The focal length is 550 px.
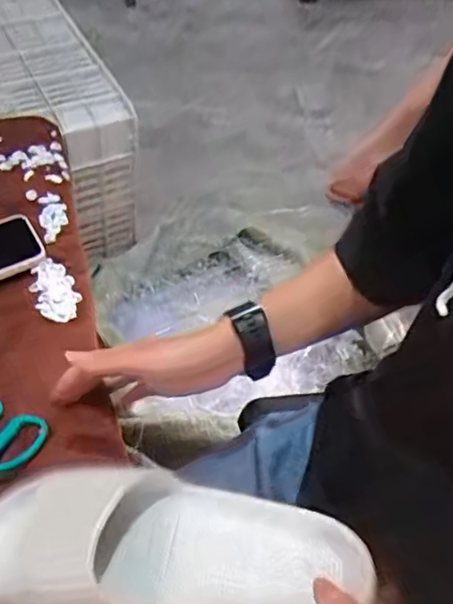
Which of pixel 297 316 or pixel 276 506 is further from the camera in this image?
pixel 297 316

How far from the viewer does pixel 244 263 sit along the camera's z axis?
3.710ft

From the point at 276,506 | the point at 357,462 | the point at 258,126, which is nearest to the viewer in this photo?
the point at 276,506

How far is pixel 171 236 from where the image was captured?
114.9 centimetres

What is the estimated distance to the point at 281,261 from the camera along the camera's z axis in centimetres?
113.2

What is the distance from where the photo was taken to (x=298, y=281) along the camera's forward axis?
455mm

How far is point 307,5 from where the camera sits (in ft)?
8.048

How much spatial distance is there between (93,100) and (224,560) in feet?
2.750

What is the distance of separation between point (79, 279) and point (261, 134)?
3.899 ft

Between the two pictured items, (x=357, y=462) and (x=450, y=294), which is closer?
(x=450, y=294)

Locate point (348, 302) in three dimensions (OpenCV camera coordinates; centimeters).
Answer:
(9.0, 0.6, 44.7)

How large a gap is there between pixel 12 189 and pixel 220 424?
40.6cm

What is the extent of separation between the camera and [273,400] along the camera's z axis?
0.650 m

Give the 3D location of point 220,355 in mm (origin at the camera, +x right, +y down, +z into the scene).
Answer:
(-6, 45, 446)

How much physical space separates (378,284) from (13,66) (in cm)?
83.5

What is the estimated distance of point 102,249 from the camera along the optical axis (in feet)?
3.542

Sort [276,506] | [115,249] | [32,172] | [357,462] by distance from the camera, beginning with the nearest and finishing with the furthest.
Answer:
[276,506] → [357,462] → [32,172] → [115,249]

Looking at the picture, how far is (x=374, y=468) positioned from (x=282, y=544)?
0.087m

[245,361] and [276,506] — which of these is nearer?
[276,506]

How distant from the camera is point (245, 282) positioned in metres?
1.091

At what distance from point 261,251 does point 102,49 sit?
3.948 feet

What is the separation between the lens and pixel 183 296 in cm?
106.0

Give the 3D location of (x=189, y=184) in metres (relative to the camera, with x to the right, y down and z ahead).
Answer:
(-0.101, -0.276, 1.469)
